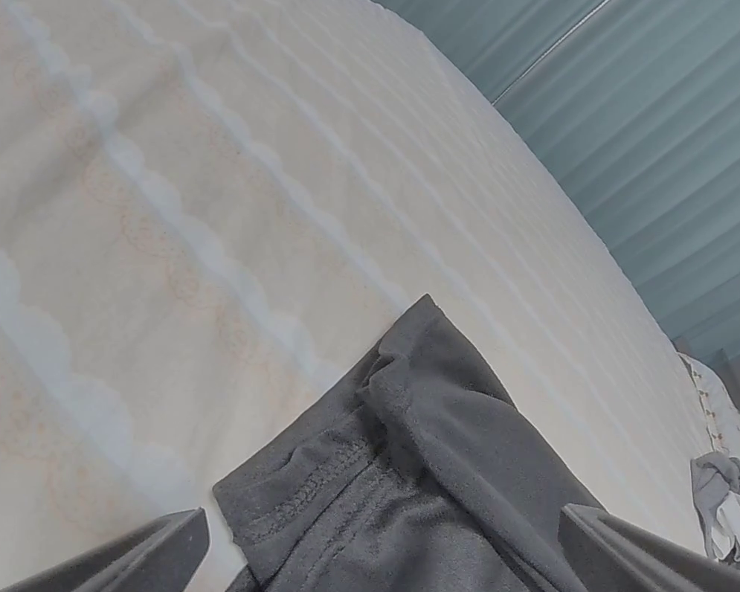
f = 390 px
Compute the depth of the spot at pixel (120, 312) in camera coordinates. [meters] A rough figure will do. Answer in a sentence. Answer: From where the picture was taken, the spot at pixel (120, 312) is about 0.12 m away.
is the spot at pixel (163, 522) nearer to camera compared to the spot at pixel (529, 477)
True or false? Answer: true
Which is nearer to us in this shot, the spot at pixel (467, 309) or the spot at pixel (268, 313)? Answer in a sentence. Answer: Looking at the spot at pixel (467, 309) and the spot at pixel (268, 313), what sits nearer the lens is the spot at pixel (268, 313).
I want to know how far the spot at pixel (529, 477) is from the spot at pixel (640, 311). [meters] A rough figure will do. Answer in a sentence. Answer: A straight line from the spot at pixel (529, 477) to the spot at pixel (640, 311) would be 1.10 m long.
